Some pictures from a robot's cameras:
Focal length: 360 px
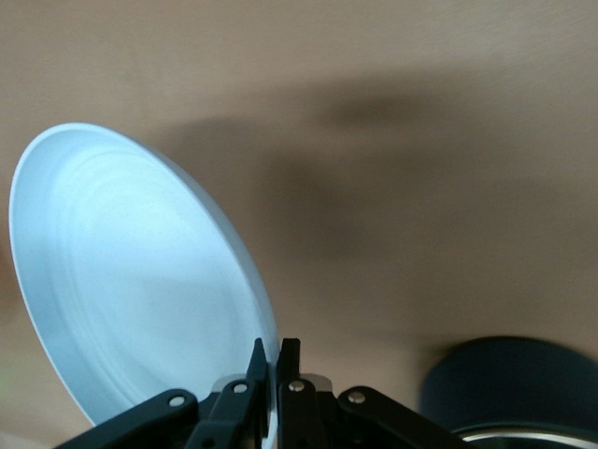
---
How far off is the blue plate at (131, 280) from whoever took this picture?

~20.7 cm

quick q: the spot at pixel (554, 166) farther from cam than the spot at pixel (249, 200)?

no

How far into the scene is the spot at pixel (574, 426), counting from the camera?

~19.9 cm

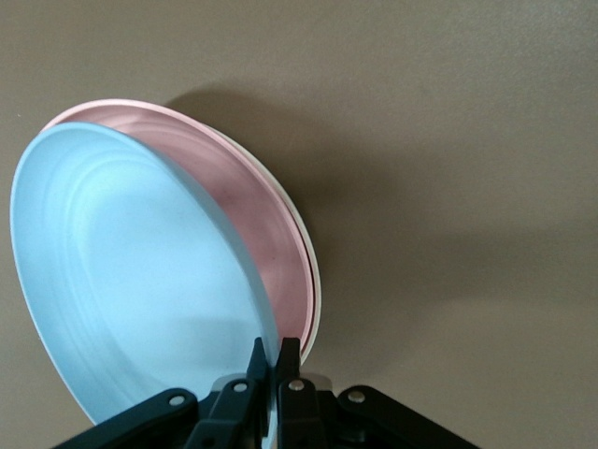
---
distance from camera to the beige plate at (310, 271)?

~19.6 cm

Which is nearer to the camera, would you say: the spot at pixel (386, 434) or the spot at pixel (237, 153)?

the spot at pixel (386, 434)

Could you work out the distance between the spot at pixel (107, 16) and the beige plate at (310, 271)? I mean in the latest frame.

~18.9 cm

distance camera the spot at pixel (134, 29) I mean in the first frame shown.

~28.6 cm

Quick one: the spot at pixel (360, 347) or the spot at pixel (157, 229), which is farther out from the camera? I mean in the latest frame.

the spot at pixel (360, 347)

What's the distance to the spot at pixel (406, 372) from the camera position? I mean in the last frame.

~21.7 cm

